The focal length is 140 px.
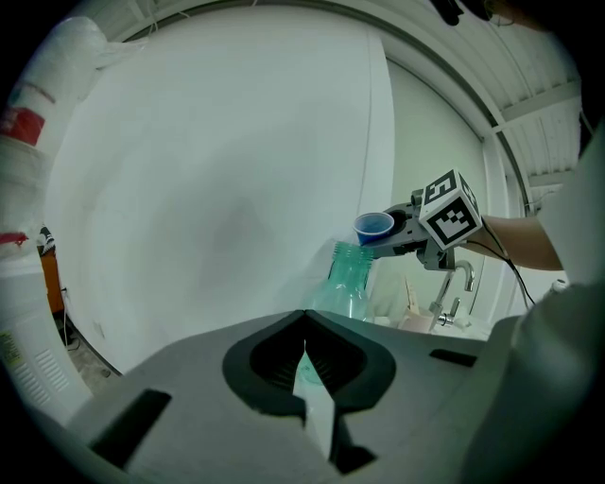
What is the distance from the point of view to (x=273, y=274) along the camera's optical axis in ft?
1.039

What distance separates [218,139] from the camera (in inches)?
11.22

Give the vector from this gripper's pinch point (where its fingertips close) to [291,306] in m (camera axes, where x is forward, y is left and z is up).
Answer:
(0.214, 0.035, -0.105)

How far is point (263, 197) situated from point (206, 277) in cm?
23.4

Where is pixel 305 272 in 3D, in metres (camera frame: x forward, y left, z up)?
(0.325, -0.007, -0.074)

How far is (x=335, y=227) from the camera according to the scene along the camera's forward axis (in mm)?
329

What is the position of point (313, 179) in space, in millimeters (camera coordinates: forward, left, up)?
(318, -25, 146)

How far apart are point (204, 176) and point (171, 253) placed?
21.1 centimetres

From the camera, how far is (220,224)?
0.298 metres

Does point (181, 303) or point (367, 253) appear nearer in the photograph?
point (367, 253)

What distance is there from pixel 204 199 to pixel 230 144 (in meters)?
0.152

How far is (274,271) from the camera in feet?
1.039

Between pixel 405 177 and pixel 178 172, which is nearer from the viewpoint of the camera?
pixel 178 172

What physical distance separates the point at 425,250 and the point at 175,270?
20.59 inches

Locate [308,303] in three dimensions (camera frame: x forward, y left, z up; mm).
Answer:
(207, -9, -96)

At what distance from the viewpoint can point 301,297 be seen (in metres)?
0.326

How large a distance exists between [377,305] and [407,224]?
1.440ft

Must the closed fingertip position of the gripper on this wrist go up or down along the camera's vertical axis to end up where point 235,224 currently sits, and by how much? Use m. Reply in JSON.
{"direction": "up", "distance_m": 0.091}

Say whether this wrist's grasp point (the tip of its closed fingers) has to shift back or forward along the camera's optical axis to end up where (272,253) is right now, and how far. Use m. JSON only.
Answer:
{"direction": "forward", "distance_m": 0.205}

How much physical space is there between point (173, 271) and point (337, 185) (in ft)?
1.524

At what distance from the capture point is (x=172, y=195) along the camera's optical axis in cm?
27.7

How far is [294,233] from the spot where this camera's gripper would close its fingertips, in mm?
222

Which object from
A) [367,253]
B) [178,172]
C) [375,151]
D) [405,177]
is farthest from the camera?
[405,177]

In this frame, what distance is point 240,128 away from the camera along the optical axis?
290mm

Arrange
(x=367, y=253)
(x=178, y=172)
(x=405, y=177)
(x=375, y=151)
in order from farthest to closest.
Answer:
(x=405, y=177) > (x=375, y=151) > (x=178, y=172) > (x=367, y=253)

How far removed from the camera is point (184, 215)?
28.5 cm

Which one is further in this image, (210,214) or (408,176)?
(408,176)
